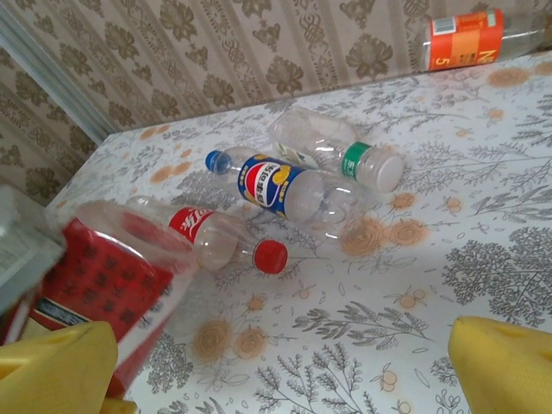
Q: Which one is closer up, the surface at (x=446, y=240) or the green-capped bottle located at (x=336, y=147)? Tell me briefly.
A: Should be the surface at (x=446, y=240).
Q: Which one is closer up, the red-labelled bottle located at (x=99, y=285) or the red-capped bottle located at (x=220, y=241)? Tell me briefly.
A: Should be the red-labelled bottle.
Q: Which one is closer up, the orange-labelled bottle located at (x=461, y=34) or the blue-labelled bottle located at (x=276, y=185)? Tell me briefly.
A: Should be the blue-labelled bottle.
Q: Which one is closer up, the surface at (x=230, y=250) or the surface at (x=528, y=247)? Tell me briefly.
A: Should be the surface at (x=528, y=247).
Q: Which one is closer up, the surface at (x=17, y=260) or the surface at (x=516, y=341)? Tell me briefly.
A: Should be the surface at (x=516, y=341).
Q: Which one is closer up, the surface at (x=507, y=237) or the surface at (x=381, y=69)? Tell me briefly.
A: Should be the surface at (x=507, y=237).
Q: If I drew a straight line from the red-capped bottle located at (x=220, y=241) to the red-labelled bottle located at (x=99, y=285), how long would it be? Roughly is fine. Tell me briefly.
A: 19 cm
